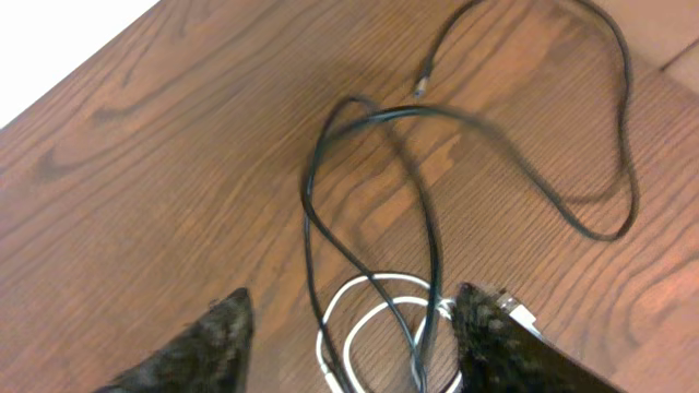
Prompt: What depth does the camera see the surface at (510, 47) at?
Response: 31.8 cm

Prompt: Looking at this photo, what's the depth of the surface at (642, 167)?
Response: 27.5 cm

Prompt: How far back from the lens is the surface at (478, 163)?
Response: 29.4 cm

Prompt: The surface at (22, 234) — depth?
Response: 33.4 cm

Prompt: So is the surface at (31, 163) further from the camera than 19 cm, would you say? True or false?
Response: true

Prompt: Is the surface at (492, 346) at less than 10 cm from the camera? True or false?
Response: true

